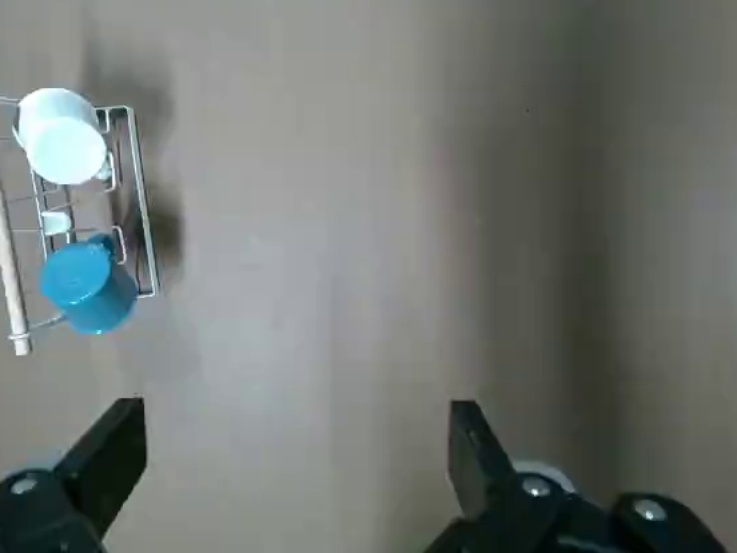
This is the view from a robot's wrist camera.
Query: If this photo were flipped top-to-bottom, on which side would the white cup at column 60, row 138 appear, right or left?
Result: left
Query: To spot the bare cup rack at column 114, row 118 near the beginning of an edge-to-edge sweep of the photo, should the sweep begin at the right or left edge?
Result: left
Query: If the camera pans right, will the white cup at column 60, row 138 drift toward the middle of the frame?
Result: no
